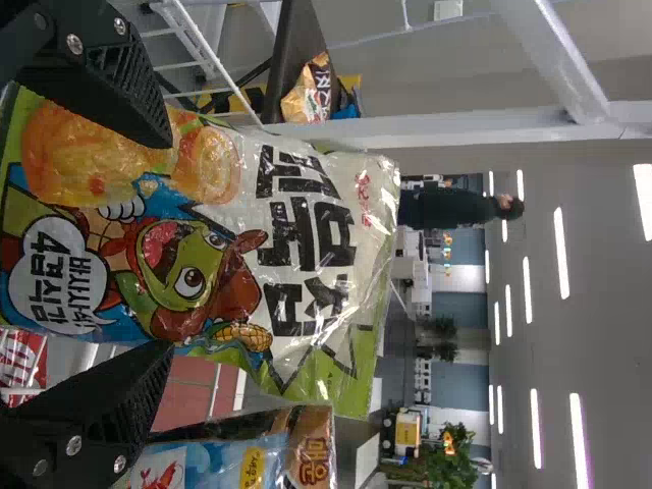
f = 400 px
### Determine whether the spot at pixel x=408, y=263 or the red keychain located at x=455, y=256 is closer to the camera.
This image doesn't seem to have a red keychain in it.

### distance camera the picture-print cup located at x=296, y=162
I can't find the picture-print cup in this picture.

